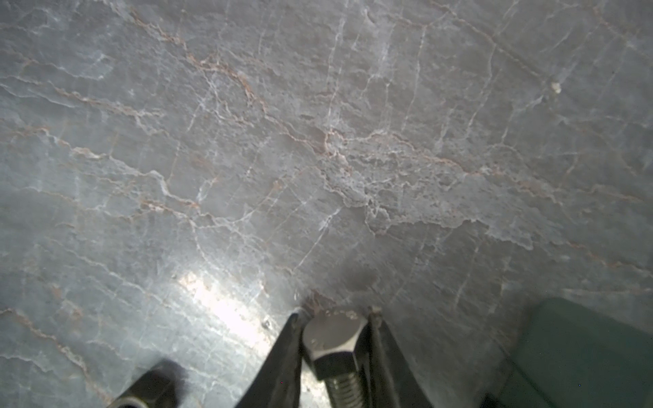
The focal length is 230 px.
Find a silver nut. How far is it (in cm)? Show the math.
Pixel: (334, 339)
Endpoints: (304, 350), (368, 335)
Size in pixels = √((368 − 304)² + (350 − 335)²) = 66 px
Real size ≈ 2.4 cm
Distance = focal length × real size / size in pixels = 230 × 2.4 / 66 = 8.4 cm
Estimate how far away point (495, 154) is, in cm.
9.3
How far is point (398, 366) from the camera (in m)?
0.069
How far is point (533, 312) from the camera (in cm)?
9.2
